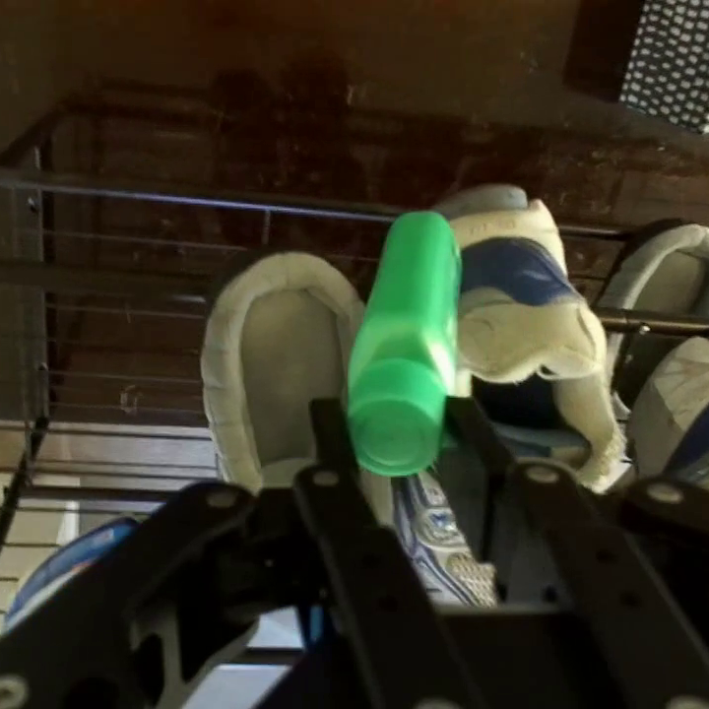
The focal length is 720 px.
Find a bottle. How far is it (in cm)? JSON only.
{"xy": [408, 305], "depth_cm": 17.7}
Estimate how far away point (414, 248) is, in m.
0.202
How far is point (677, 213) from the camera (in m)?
0.717
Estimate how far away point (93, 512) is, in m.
0.657
